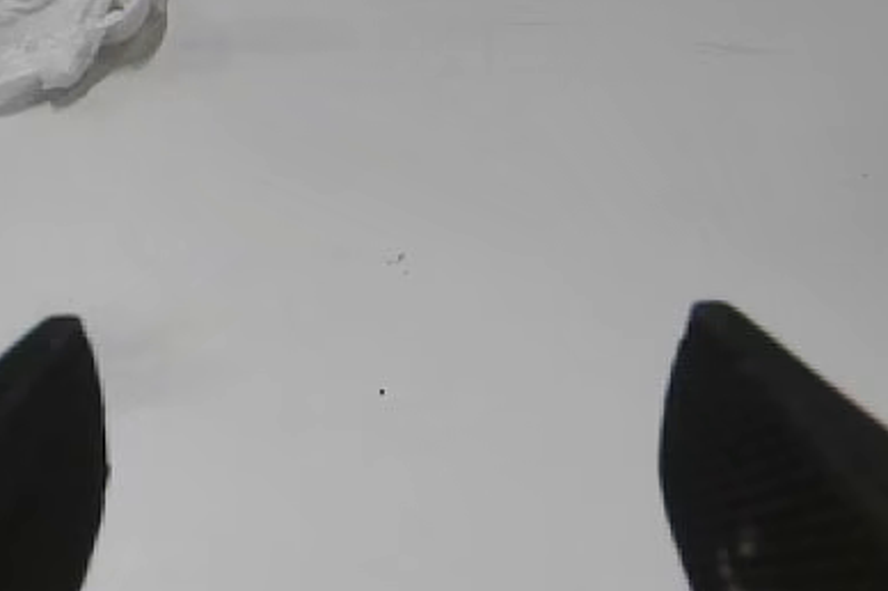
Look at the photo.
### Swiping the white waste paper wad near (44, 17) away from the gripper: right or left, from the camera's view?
Left

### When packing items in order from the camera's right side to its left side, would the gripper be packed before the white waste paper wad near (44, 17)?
Yes

